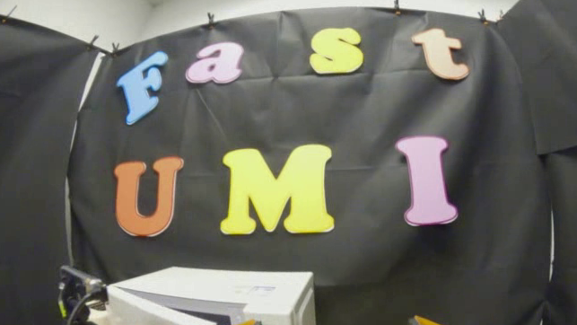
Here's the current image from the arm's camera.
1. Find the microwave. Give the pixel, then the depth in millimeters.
(230, 317), 418 mm
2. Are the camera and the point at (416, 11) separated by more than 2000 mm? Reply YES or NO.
NO.
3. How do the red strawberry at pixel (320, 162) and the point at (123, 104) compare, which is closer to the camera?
I can't answer that: there isn't a red strawberry in the photo.
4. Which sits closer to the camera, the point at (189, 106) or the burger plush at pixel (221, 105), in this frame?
This image doesn't seem to have a burger plush in it.
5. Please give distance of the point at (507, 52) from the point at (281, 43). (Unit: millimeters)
About 845 mm.
